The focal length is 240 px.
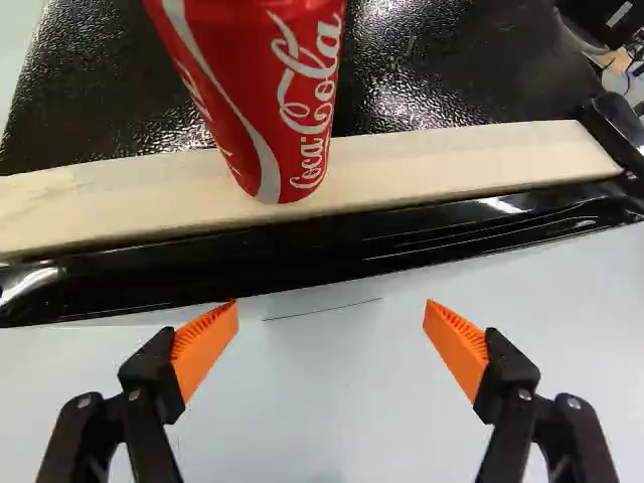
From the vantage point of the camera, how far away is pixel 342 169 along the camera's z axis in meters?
0.163

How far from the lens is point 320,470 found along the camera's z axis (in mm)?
772

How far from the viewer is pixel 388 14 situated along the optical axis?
0.211m

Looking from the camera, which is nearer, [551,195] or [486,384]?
[486,384]

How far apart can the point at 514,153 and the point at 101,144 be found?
11.68 inches

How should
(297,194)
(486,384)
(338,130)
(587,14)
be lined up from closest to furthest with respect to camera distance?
1. (486,384)
2. (297,194)
3. (338,130)
4. (587,14)

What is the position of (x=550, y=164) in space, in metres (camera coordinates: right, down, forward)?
(0.163, -0.066, 0.175)

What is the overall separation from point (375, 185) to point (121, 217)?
0.533ft

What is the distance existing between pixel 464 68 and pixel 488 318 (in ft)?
3.390

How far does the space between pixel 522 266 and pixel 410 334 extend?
614mm

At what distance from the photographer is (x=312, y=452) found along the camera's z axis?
78.4 centimetres

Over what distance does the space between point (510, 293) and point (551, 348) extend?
26.7 centimetres

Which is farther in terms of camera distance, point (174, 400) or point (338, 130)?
point (338, 130)

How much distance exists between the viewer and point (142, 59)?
7.39 inches

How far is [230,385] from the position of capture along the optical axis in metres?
0.808

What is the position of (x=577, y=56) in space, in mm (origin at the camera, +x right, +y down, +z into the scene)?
(237, -189, 218)

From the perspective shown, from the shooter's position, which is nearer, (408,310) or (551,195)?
(551,195)

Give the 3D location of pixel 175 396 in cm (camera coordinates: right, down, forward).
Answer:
(-7.4, 6.8, 11.2)

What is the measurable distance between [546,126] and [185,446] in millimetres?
1105

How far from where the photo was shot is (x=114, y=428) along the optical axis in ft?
0.330

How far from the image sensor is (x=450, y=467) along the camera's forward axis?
81.5 cm

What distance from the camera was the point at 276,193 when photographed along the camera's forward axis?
14.5 cm

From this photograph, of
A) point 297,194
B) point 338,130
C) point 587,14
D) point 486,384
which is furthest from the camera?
point 587,14
